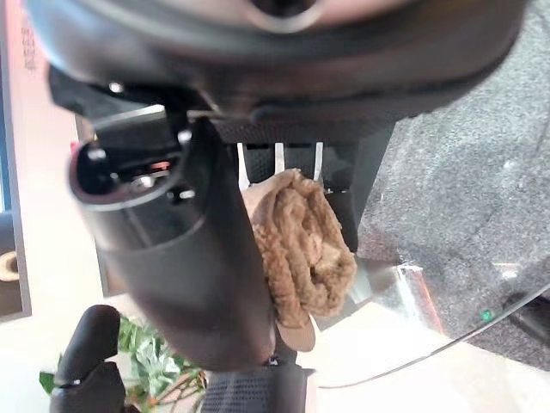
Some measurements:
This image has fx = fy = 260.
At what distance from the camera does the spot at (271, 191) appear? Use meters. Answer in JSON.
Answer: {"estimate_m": 0.110}
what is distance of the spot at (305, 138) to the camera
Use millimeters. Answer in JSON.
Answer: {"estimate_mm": 92}
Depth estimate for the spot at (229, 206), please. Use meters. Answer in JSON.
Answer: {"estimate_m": 0.075}
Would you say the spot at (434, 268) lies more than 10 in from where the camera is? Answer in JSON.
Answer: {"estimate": true}
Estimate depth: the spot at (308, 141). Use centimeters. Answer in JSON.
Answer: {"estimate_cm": 9.3}
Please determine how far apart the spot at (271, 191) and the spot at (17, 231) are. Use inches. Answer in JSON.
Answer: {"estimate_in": 62.5}
